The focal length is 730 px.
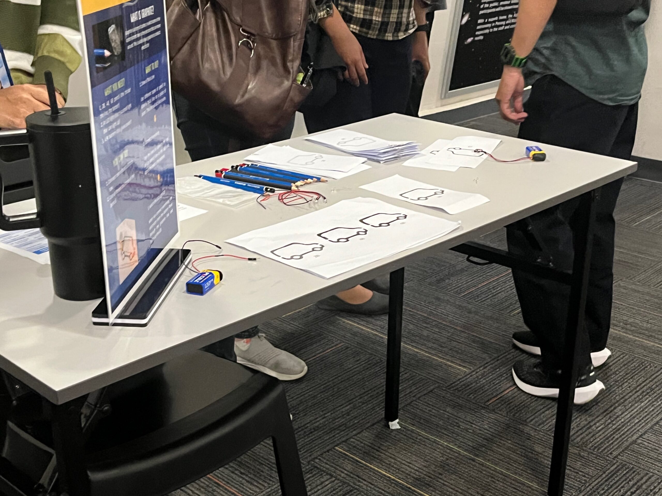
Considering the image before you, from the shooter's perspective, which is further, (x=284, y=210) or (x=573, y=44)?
(x=573, y=44)

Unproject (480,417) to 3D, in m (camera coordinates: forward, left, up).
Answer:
(1.90, -0.39, -0.44)

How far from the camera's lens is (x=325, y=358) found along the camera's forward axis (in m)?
2.16

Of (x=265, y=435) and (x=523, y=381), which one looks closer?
(x=265, y=435)

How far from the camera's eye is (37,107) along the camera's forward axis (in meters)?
1.34

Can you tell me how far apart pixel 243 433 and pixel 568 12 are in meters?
1.29

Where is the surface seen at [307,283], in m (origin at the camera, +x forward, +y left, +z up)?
(0.98, 0.03, -0.05)

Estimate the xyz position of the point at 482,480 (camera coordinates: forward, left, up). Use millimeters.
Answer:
(1673, -348, -535)

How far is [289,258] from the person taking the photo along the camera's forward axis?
1060mm

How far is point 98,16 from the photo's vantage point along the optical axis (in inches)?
29.1

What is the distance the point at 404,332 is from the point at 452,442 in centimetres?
56

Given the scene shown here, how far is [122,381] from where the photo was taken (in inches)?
44.8

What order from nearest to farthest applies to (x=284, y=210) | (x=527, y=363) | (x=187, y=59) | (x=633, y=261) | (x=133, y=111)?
(x=133, y=111) → (x=284, y=210) → (x=187, y=59) → (x=527, y=363) → (x=633, y=261)

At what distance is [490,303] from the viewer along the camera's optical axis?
251 cm

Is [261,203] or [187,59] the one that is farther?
[187,59]

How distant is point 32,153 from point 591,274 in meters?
1.53

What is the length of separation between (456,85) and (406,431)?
3.11 metres

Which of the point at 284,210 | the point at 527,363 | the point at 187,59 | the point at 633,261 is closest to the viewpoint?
the point at 284,210

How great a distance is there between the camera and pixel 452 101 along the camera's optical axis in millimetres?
4617

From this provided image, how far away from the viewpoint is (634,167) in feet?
4.93

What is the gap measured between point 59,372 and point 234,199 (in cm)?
60

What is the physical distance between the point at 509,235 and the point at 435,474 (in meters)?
0.63

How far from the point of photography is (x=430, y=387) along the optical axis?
203 cm
